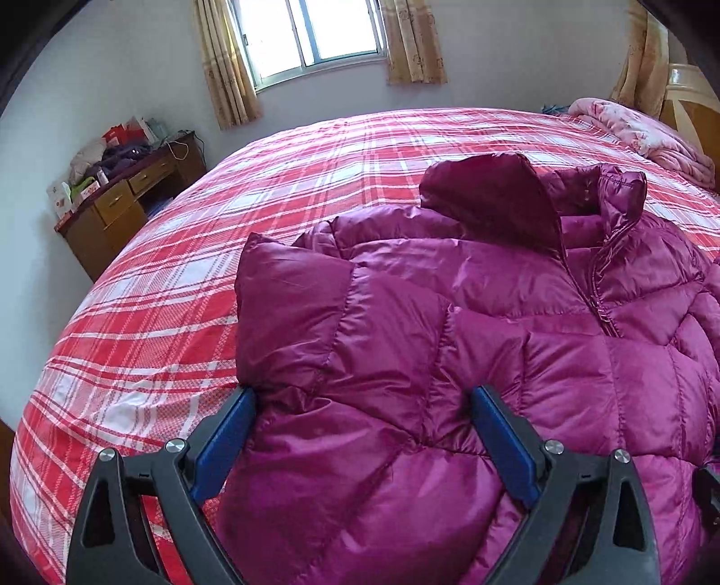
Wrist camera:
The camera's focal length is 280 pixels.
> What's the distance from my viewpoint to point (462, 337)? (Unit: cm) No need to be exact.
Roughly 11 cm.
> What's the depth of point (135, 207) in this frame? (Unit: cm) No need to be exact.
Estimated at 113 cm.
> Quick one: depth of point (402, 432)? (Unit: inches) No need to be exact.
It's about 4 in away.
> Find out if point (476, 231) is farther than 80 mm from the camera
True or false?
True.
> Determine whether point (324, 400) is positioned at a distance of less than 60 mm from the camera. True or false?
False.
